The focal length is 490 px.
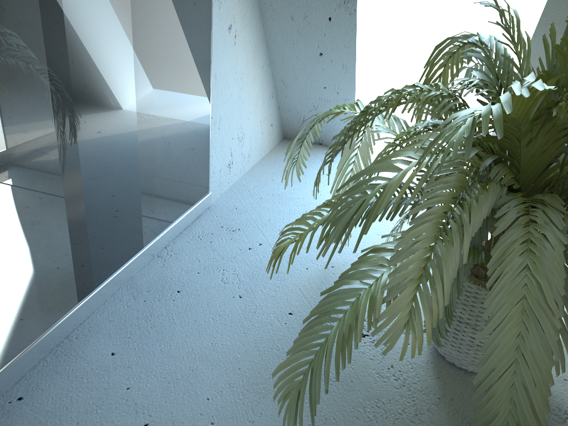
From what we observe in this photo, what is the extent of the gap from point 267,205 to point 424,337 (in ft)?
2.98

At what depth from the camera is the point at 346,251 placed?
1777 millimetres

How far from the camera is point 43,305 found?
3.82 ft

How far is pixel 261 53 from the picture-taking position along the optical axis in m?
2.24

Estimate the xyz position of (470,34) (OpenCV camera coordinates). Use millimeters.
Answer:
(482, -461, 1273)

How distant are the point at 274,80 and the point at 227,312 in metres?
1.43

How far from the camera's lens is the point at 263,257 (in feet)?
5.57

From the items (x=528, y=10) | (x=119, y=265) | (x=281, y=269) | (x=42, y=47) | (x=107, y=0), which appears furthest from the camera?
(x=528, y=10)

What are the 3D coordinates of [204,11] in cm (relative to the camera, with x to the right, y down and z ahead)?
(-26, -67, 163)

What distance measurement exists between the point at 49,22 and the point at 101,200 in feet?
1.52

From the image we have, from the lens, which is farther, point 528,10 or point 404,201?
point 528,10

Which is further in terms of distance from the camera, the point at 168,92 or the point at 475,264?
the point at 168,92

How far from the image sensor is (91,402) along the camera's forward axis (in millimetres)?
1093

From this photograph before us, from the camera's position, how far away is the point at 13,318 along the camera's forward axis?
108 cm

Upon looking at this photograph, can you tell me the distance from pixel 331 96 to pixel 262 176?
54cm

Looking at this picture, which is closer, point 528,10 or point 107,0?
point 107,0

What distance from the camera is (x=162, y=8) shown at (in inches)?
54.8

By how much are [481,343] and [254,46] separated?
153 cm

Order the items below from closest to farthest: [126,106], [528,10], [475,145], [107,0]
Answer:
[475,145] < [107,0] < [126,106] < [528,10]

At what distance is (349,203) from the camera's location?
1.01 metres

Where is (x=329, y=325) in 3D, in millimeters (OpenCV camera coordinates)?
(82, 202, 881)

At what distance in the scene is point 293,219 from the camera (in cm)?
197

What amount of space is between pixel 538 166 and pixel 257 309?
83 centimetres
